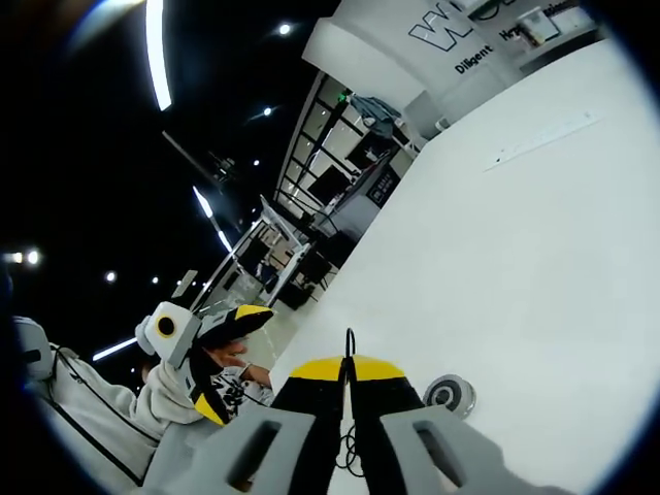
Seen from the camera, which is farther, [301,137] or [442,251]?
[301,137]

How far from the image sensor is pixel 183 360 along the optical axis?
0.194 metres

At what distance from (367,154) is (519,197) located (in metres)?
2.485

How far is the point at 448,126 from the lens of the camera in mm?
1523

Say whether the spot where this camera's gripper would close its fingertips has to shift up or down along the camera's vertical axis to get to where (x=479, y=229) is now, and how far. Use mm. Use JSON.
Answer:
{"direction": "up", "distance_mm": 94}

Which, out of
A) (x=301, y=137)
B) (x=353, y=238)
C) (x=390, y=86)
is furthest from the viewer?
(x=301, y=137)

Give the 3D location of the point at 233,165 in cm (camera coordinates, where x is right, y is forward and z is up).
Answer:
(-45.8, 79.1, 37.2)

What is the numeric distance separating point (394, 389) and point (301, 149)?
500.1 centimetres

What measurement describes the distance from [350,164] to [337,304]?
407.6cm

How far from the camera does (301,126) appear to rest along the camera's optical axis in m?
3.741

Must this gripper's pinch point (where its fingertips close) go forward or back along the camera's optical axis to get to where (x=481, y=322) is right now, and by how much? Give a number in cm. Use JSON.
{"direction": "forward", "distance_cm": 4.1}

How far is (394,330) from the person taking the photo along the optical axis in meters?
0.268

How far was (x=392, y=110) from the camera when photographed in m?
1.981

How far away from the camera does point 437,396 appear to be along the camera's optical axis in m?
0.131

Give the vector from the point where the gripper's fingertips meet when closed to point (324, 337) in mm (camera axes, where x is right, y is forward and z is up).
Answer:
(-39, 297, -112)

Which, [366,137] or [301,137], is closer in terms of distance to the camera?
[366,137]

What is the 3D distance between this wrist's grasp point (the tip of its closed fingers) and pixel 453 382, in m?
0.091

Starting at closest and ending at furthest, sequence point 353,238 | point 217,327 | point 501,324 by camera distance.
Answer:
1. point 501,324
2. point 217,327
3. point 353,238

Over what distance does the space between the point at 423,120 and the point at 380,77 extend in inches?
26.34

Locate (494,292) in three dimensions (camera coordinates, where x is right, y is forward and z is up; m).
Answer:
(0.151, 0.174, -0.039)

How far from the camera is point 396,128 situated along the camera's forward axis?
212.2 centimetres

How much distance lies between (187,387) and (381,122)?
2498mm

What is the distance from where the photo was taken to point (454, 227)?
31.2cm

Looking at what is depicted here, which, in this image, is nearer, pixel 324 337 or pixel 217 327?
pixel 217 327

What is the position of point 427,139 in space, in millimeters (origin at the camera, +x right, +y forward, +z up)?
(940, 2022, 1240)

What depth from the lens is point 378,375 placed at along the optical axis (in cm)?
8.2

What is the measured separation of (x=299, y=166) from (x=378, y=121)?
10.451 ft
